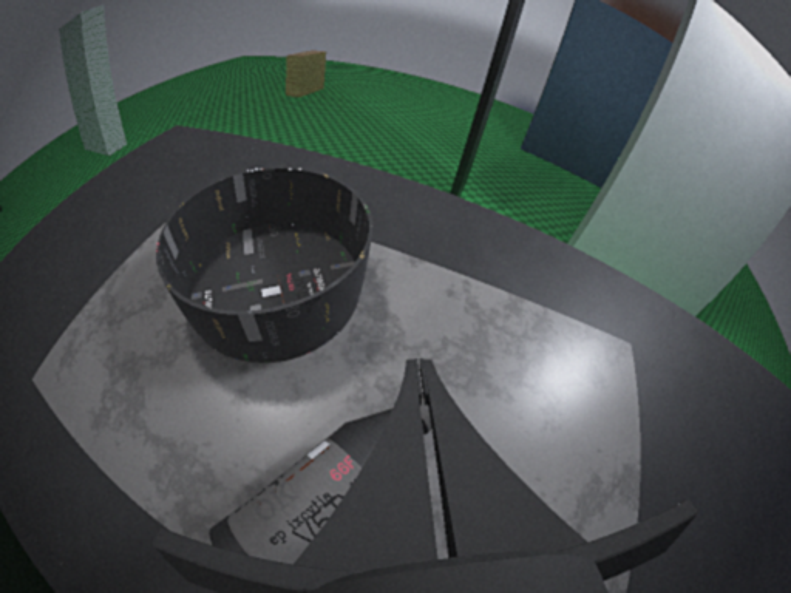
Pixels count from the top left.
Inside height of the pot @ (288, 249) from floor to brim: 6.7 centimeters
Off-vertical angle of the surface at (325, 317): 2 degrees
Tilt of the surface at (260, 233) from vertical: 88 degrees
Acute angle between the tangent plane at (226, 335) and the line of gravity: 2 degrees
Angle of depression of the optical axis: 50 degrees
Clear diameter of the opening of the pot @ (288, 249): 17.0 centimeters
